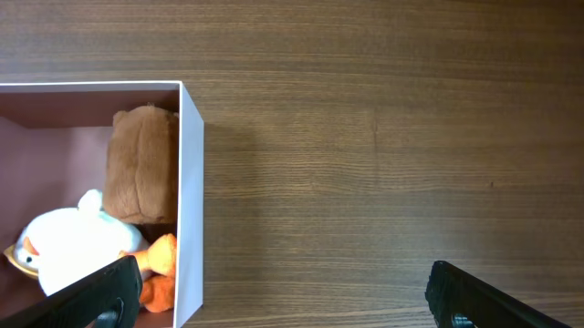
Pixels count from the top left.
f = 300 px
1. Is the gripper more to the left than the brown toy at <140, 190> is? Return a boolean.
false
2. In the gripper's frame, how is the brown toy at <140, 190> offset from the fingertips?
left 12.1 cm, down 4.8 cm and forward 13.5 cm
